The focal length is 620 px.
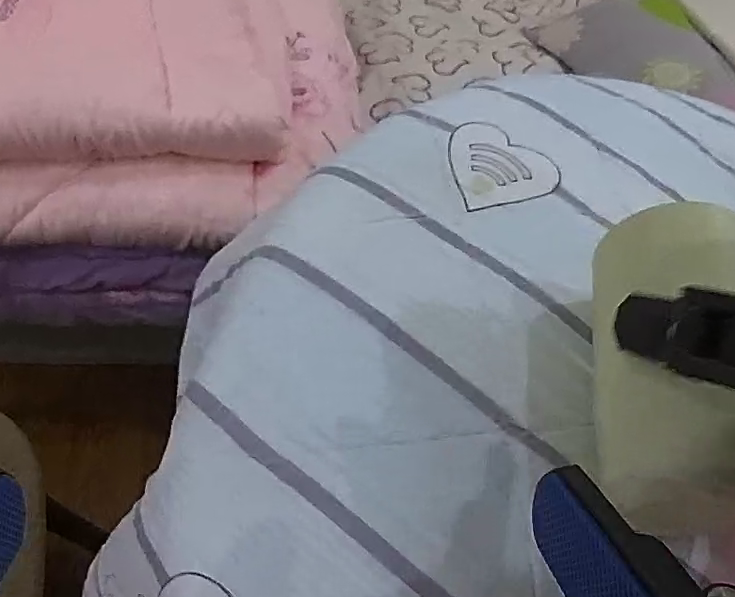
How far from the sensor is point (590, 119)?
0.353 m

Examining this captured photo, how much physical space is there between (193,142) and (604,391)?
548 millimetres

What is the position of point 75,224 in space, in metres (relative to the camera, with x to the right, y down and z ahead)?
(-0.329, -0.085, 0.642)

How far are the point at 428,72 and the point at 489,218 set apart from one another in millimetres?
942

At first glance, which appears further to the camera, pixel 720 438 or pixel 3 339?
pixel 3 339

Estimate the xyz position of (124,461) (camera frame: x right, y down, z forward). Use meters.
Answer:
(-0.390, 0.269, 0.926)

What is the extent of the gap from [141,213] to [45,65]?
21.5 centimetres

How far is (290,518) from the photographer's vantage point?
0.635 feet

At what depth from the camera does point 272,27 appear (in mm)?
811

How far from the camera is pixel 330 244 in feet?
0.884

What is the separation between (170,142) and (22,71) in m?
0.202

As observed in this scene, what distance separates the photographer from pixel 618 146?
1.118 ft

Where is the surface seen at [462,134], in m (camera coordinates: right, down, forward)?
(0.053, -0.088, 0.326)

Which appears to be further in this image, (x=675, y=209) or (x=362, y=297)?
(x=362, y=297)

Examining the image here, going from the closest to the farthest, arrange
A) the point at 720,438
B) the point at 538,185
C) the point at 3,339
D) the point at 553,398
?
the point at 720,438 → the point at 553,398 → the point at 538,185 → the point at 3,339

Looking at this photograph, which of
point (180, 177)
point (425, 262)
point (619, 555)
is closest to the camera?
point (619, 555)

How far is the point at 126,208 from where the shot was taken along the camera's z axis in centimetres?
64.4

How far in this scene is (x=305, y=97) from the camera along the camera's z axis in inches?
30.28

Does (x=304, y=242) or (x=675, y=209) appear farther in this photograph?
(x=304, y=242)

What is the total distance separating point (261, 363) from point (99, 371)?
89.8cm

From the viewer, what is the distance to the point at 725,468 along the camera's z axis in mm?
165

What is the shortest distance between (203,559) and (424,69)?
3.639 feet

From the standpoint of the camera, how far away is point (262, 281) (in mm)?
258
